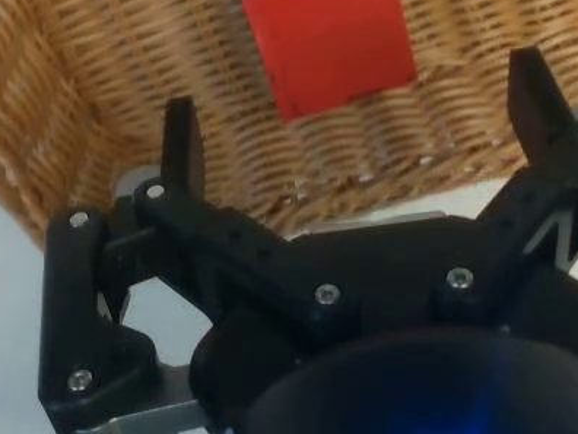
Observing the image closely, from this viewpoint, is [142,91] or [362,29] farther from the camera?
[142,91]

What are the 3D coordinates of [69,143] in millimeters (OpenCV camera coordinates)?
(-90, -30, 361)

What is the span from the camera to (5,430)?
0.489 metres

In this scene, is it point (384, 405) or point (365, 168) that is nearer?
point (384, 405)

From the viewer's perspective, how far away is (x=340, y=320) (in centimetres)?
13.5

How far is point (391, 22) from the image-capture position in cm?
30.4

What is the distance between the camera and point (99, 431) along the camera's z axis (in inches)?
5.73

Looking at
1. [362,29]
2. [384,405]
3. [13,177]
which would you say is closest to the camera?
[384,405]

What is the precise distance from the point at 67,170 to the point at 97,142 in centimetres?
2.2

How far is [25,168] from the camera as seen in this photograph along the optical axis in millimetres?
336

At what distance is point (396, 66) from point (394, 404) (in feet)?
0.706

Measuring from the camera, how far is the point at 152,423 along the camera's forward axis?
0.485 feet

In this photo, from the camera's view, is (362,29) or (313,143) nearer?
(362,29)

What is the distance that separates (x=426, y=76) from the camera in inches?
14.45

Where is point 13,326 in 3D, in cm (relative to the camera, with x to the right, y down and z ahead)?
(-14.0, 5.6, 44.7)

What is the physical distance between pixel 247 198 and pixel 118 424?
0.773ft

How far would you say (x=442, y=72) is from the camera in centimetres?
36.7

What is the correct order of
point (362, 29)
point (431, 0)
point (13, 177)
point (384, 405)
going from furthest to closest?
point (431, 0) > point (13, 177) > point (362, 29) > point (384, 405)

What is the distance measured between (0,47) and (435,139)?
0.172m

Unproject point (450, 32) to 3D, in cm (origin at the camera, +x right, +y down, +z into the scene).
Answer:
(6.5, -7.5, 36.4)

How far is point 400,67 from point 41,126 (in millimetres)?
142

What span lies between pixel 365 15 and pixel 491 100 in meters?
0.081

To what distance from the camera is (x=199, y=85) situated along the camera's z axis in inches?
14.49
